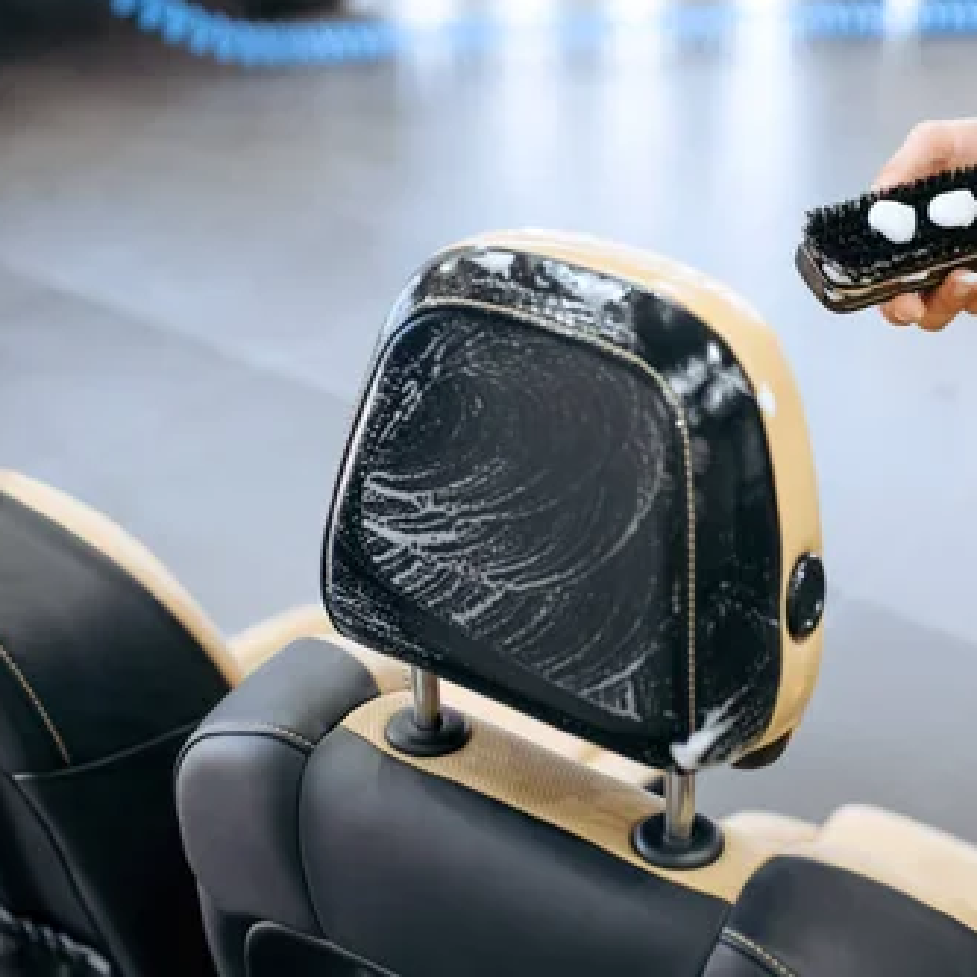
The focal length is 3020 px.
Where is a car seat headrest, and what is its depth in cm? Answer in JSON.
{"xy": [588, 503], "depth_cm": 150.5}
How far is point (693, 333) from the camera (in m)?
1.484
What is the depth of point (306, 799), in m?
1.645
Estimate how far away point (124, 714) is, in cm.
186.9
